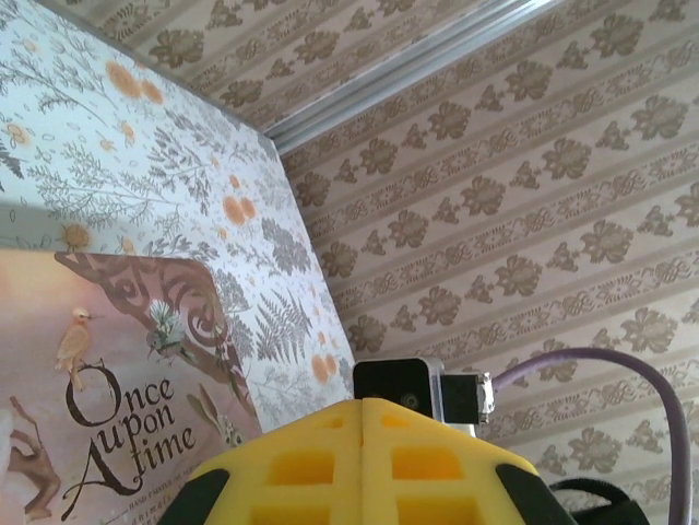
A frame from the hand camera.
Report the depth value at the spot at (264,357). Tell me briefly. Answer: About 47.3 cm.
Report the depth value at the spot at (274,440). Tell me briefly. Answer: About 7.3 cm.
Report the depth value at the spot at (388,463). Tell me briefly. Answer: About 6.6 cm.
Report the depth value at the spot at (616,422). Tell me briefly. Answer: About 62.3 cm.
